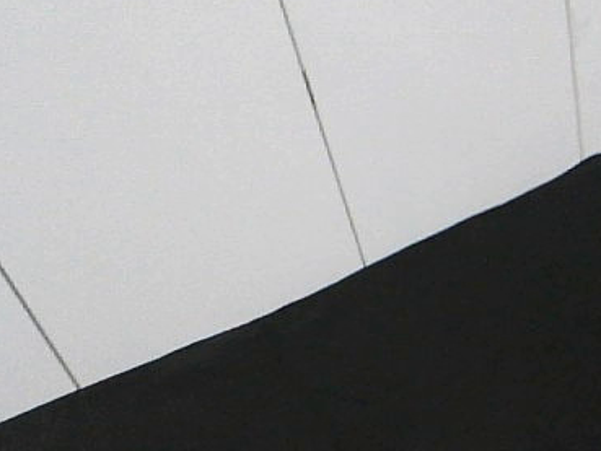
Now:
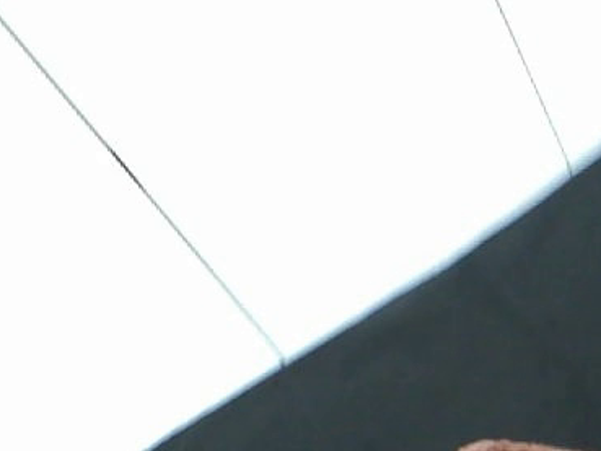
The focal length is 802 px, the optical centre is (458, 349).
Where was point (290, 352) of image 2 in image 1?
[85, 381]
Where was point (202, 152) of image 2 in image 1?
[34, 195]
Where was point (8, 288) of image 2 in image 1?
out of view
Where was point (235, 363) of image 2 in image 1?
[28, 385]
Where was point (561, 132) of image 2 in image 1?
[360, 229]
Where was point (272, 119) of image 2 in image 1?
[106, 178]
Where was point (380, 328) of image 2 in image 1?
[177, 372]
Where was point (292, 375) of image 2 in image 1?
[85, 403]
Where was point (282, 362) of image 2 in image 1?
[76, 389]
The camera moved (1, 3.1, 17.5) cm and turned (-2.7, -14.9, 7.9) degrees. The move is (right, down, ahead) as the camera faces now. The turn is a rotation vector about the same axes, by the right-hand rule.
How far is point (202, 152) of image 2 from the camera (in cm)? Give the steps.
Same point in image 1: (34, 195)
Lens distortion: small
Without the rotation = (34, 195) rotated by (2.7, 14.9, -7.9) degrees = (253, 213)
Disparity in y = 213 - 152 = 61 px
Pixels from centre = 213 - 349 = -136 px
Depth = (focal length * move down - pixels from centre * move ahead) / disparity = (802 * 3.1 - (-136) * 17.5) / 61 = (2486.2 - (-2380)) / 61 = 4866.2 / 61 = 79.8 cm
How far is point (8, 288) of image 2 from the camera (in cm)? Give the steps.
Same point in image 1: out of view, so can't triangulate
Estimated depth: about 80.5 cm
